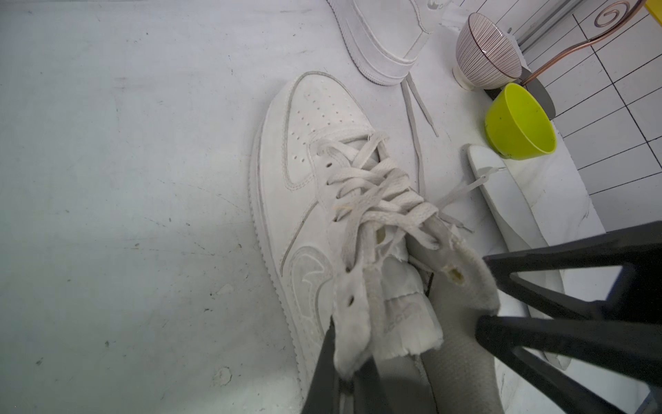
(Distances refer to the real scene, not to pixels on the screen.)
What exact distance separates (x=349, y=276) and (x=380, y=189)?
0.138 ft

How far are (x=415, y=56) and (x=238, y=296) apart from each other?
29.0 centimetres

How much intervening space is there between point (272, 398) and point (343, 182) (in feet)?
0.43

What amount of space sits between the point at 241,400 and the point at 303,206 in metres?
0.11

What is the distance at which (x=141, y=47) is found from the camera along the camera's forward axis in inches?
6.87

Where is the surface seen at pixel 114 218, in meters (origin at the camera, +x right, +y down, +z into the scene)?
(-0.133, 0.006, 0.137)

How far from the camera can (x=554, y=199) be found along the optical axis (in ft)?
1.32

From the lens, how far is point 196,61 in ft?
0.62

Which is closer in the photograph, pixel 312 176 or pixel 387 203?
pixel 387 203

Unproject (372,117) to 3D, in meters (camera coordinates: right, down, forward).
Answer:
(0.039, -0.095, 0.265)

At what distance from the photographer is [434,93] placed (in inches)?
13.32

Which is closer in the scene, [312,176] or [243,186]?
[312,176]

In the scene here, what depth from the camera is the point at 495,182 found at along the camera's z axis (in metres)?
0.31

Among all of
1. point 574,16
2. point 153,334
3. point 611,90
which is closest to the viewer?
point 153,334

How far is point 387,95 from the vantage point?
0.953ft

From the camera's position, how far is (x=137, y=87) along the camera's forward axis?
0.541 ft

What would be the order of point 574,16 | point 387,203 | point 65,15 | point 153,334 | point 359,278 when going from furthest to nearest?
point 574,16
point 65,15
point 153,334
point 387,203
point 359,278

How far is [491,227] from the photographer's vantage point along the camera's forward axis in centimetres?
29.6

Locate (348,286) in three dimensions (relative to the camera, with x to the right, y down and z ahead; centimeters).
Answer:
(0.3, 2.5, 7.9)

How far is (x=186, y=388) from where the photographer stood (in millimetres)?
129

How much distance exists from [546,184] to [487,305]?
1.414 ft

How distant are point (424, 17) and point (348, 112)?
0.14 m

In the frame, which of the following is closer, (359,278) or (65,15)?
(359,278)
